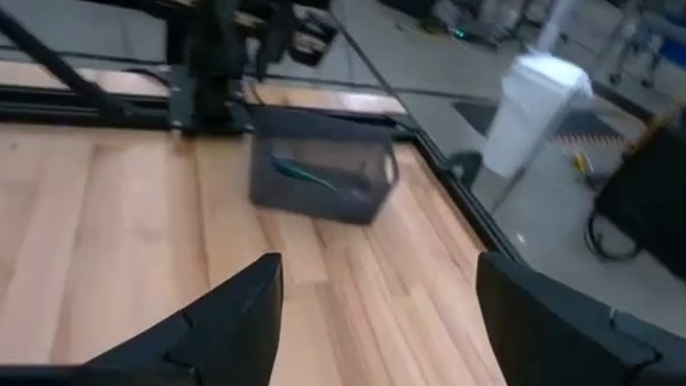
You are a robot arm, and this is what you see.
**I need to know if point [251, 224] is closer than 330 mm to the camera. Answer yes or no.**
no

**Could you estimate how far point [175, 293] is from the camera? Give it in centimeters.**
approx. 47.4 cm

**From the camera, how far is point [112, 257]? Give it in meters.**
approx. 0.488 m

